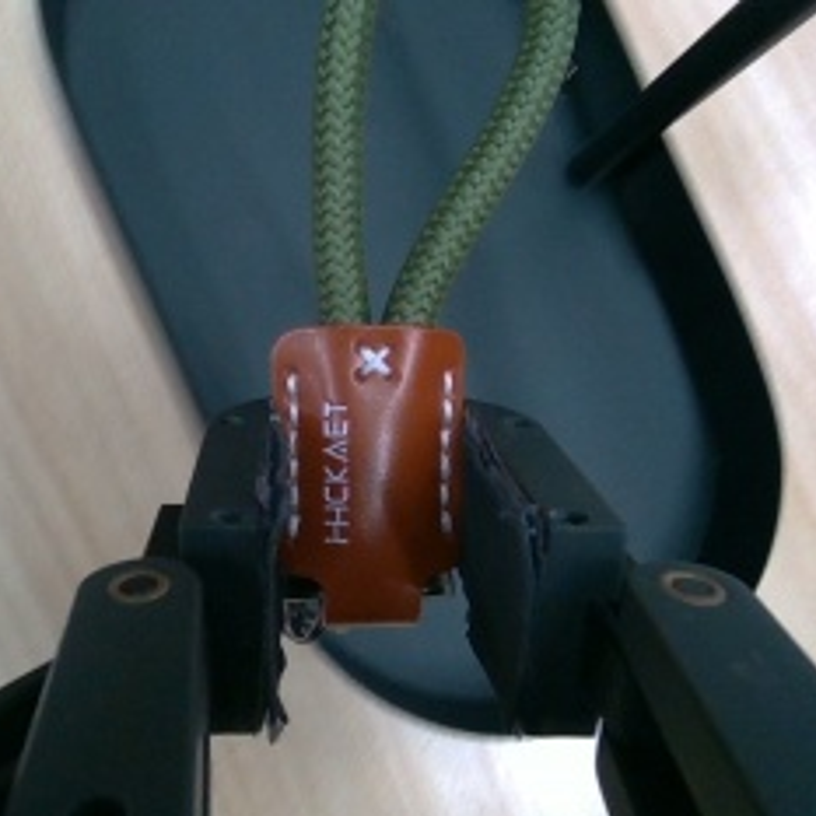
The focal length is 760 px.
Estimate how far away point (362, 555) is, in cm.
9.3
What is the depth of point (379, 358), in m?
0.090
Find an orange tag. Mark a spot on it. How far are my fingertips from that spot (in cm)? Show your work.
Where the fingertips would meet: at (363, 464), depth: about 11.2 cm
Orange tag: at (369, 379), depth: about 9.0 cm
Forward = object depth - fingertip depth = 9.0 - 11.2 = -2.2 cm
Right of the fingertips: about -0.1 cm
Down from the fingertips: about -1.1 cm
Distance = sqrt(forward^2 + right^2 + down^2) = sqrt((-2.2)^2 + (-0.1)^2 + (-1.1)^2) = 2.5 cm
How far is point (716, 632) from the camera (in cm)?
6.3
